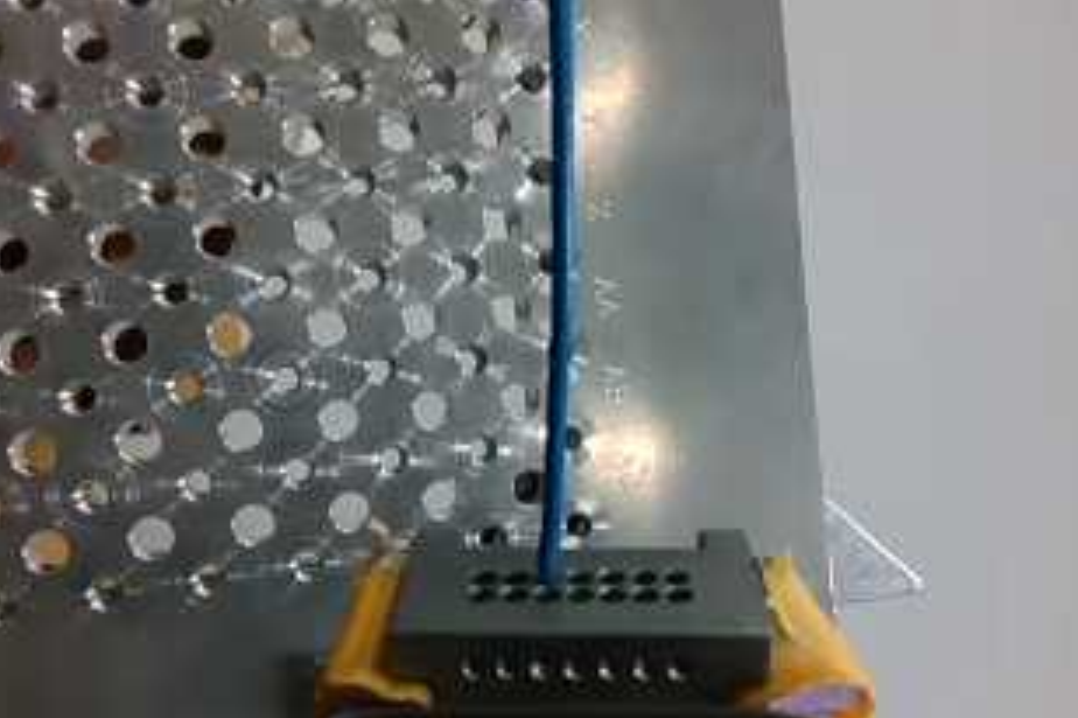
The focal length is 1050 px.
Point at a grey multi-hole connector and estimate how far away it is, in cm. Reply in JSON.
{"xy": [649, 632], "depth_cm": 11.0}
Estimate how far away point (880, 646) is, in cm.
27.8
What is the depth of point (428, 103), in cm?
22.8
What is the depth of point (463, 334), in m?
0.231
